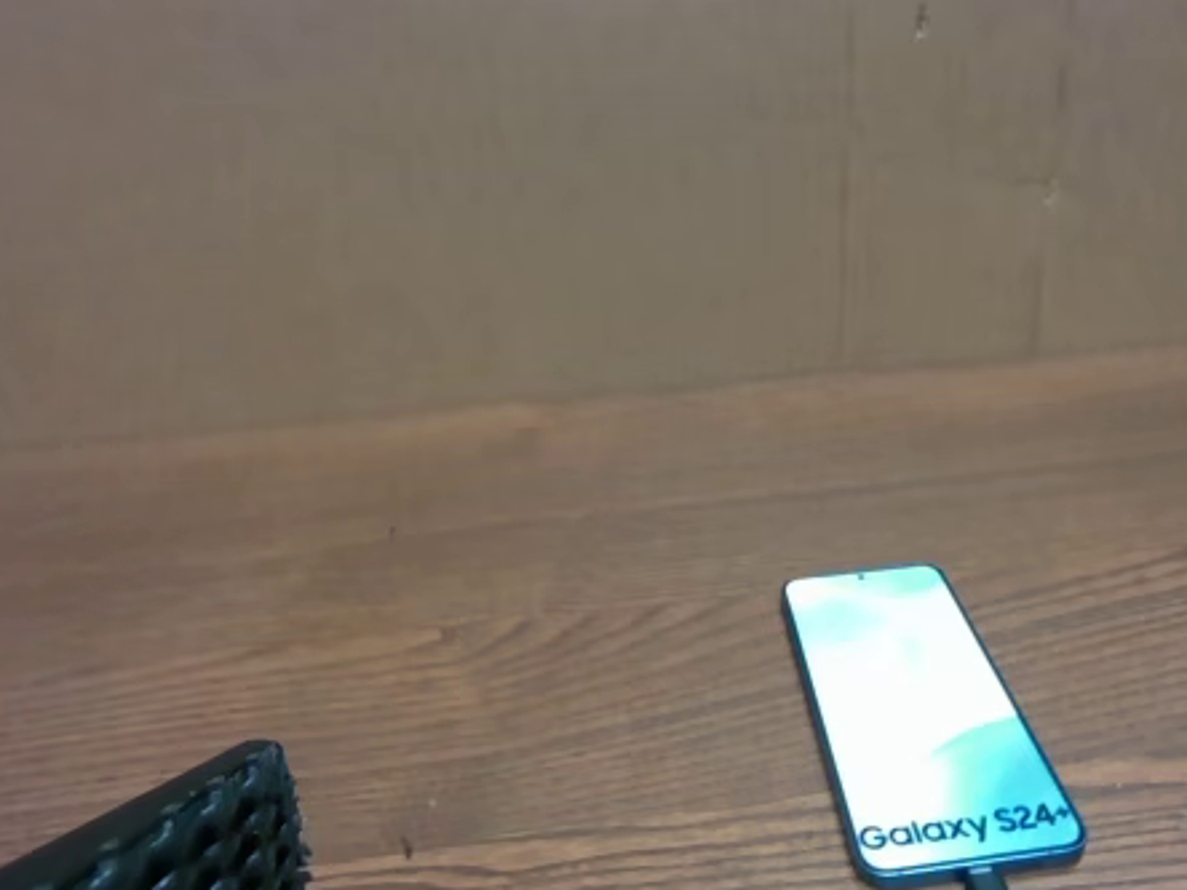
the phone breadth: 3.0 inches
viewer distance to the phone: 11.5 inches
